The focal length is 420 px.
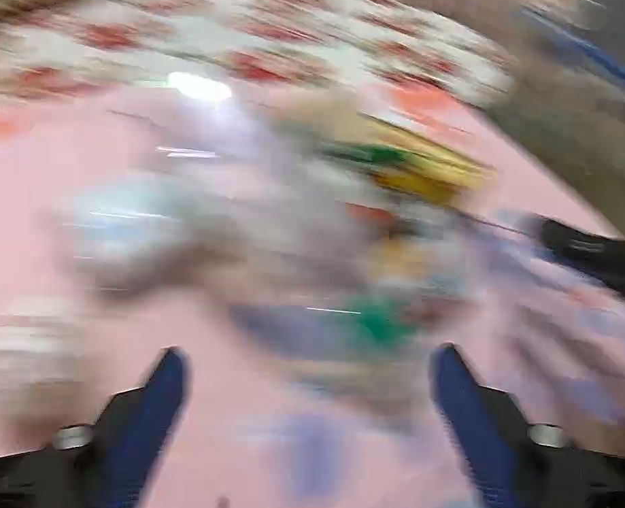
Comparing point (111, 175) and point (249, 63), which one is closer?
point (111, 175)

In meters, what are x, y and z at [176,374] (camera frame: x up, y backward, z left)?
(-0.032, -0.102, 0.036)

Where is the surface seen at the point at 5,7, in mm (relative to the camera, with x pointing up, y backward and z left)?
(717, -806, 897)

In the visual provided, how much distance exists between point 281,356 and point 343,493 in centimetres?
8.4

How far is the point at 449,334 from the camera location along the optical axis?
0.864 ft

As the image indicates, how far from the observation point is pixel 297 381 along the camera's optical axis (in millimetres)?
219

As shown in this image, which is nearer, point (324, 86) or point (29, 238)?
point (29, 238)

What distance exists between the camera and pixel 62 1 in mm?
927

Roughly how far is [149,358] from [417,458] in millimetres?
153

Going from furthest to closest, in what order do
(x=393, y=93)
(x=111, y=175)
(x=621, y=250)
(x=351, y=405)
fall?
1. (x=393, y=93)
2. (x=111, y=175)
3. (x=351, y=405)
4. (x=621, y=250)

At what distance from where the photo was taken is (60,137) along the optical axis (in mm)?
349

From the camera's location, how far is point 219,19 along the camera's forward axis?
0.968 m

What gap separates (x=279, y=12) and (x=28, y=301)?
3.793 ft

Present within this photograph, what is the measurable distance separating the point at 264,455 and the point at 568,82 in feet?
2.387

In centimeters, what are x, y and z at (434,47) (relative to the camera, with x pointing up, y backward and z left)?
(59.6, -106.9, -35.4)

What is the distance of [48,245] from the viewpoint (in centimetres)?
24.7

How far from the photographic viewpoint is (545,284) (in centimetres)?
32.2

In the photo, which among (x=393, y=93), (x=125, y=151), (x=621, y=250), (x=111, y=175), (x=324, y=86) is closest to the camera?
(x=621, y=250)

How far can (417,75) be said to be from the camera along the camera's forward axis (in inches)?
33.30

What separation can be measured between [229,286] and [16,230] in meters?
0.169

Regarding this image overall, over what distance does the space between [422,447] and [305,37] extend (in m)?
0.961

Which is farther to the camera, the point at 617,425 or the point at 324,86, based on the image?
the point at 324,86

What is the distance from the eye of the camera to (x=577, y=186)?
59.8 centimetres
